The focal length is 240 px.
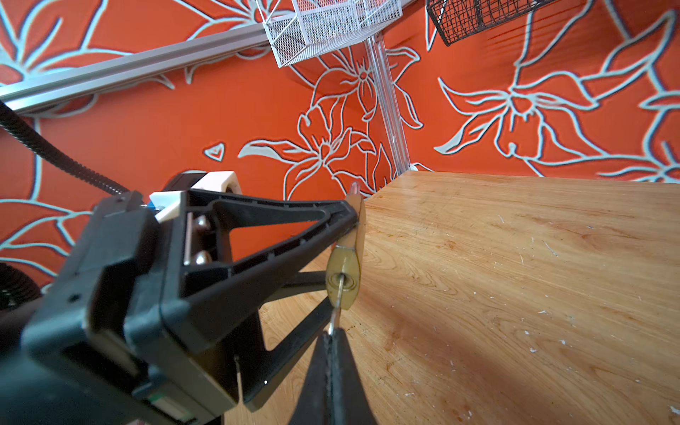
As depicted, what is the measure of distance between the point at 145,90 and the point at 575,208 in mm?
734

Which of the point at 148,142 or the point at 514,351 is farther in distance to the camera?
the point at 148,142

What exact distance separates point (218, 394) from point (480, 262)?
1.168 ft

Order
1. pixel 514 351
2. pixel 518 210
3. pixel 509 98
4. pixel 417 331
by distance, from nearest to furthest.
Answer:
pixel 514 351 → pixel 417 331 → pixel 518 210 → pixel 509 98

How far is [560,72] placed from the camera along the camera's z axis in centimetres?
40.0

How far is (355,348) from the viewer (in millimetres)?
298

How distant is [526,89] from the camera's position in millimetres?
444

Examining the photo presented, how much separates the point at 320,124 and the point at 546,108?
1.511 ft

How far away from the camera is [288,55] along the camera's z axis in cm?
52.1

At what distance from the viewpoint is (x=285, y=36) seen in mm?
511

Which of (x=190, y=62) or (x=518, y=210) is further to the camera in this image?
(x=190, y=62)

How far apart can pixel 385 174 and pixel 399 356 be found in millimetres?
559

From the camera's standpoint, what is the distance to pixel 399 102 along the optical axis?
0.689 meters

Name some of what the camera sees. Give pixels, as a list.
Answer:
- thin silver key (334, 319)

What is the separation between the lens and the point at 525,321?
0.832 feet

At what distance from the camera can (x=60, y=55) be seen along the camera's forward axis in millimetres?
369

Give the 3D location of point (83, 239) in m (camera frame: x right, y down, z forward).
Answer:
(-0.083, 0.011, 0.080)

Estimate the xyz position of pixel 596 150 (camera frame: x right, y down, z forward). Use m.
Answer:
(0.451, -0.087, 0.405)
